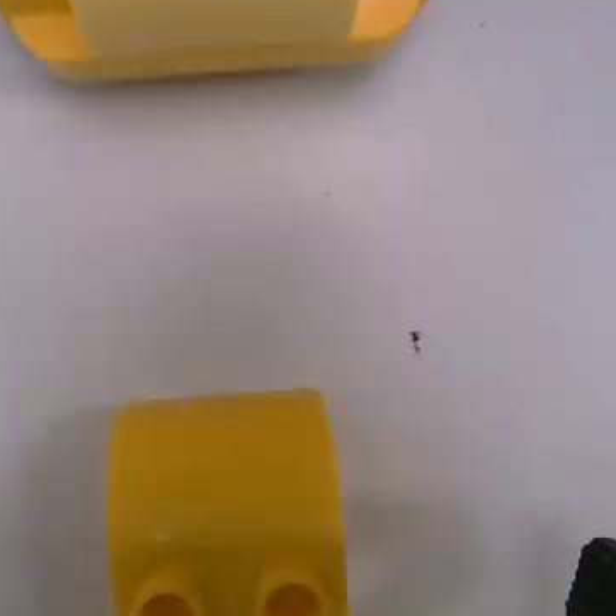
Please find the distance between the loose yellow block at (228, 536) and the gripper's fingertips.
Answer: 1.5 centimetres.
